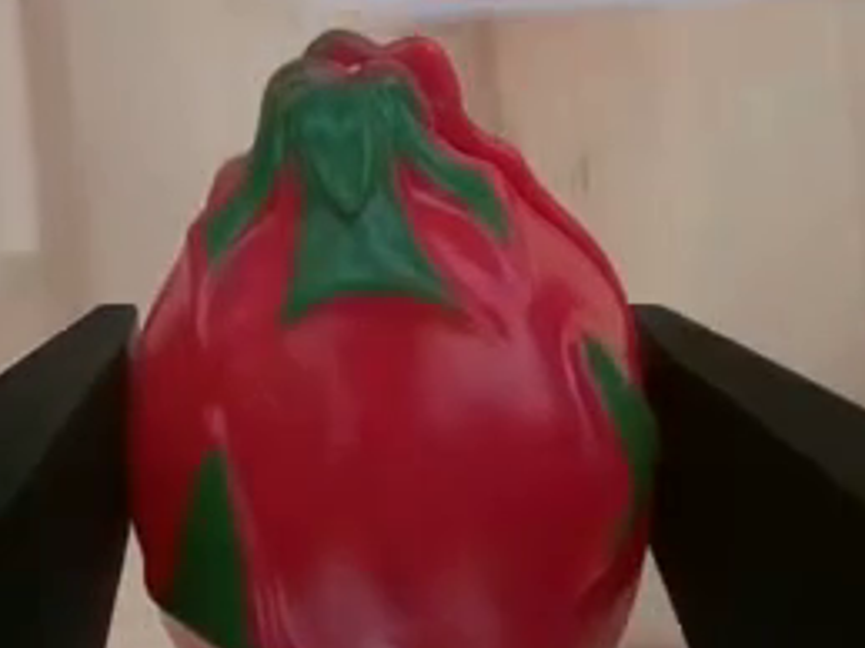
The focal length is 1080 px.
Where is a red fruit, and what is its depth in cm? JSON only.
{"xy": [385, 439], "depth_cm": 7.6}
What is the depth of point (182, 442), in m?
0.083
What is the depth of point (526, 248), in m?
0.083
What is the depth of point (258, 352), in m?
0.080
